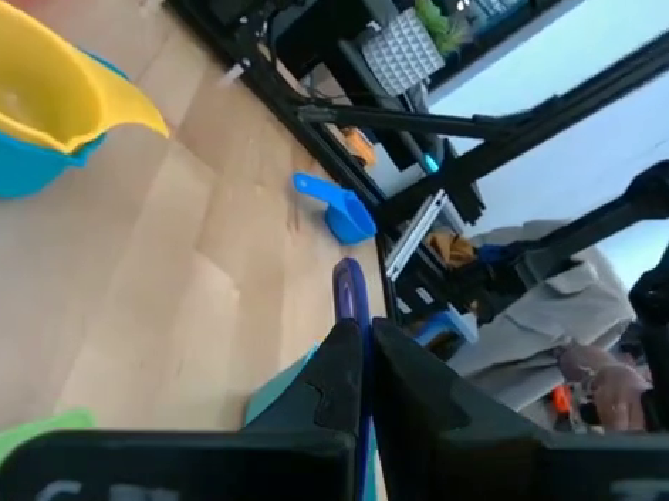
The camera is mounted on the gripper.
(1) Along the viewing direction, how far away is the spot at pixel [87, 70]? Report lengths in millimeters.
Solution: 238
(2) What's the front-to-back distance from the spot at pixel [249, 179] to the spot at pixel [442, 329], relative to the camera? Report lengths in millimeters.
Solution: 704
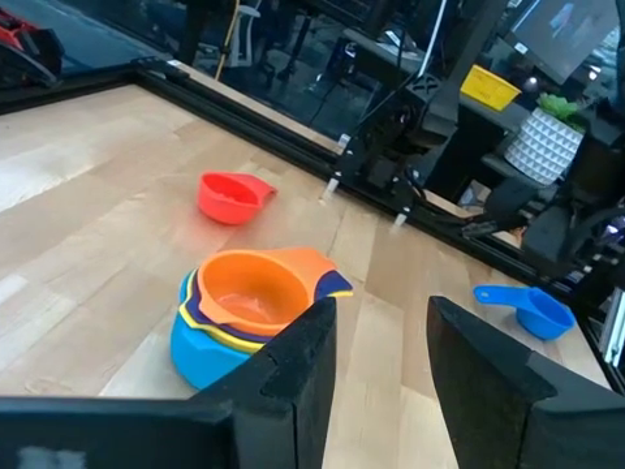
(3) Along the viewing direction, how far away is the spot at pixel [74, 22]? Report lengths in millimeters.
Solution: 2943
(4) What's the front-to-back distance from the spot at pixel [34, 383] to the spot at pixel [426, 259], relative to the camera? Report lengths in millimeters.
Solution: 304
